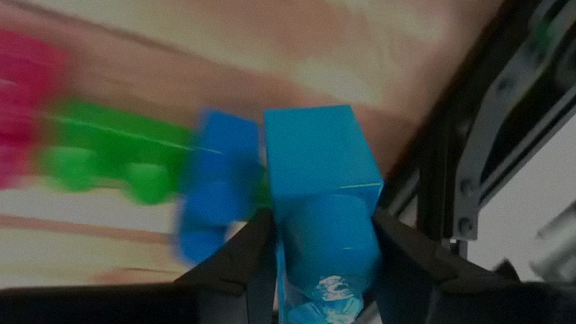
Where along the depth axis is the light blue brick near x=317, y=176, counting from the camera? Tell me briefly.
The light blue brick near x=317, y=176 sits about 0.086 m away.
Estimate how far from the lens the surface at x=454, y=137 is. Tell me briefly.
I'd say 0.173 m.
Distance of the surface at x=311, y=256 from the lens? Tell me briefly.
The camera is 0.076 m from the surface at x=311, y=256.
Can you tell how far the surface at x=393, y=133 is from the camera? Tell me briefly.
Looks like 0.197 m.
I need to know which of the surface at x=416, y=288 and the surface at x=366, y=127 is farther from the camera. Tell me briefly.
I'd go with the surface at x=366, y=127.
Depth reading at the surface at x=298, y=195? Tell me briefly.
0.082 m or so.
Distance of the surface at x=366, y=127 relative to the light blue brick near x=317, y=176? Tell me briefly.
It's about 0.117 m.
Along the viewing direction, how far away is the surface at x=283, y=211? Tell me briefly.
Somewhere near 0.085 m.
